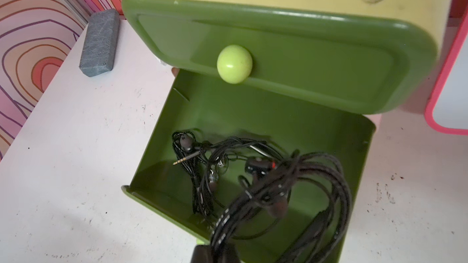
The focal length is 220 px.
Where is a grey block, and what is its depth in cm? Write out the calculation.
Position in the image: (101, 37)
Opposite edges: (94, 75), (105, 10)
Size in pixels = √((105 − 94)² + (75 − 10)²) = 66 px
Physical size ≈ 15.9 cm
Depth = focal length × physical size / size in pixels = 220 × 15.9 / 66 = 53.0 cm
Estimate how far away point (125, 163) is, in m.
0.385
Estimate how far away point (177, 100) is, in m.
0.262
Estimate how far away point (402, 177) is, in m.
0.262
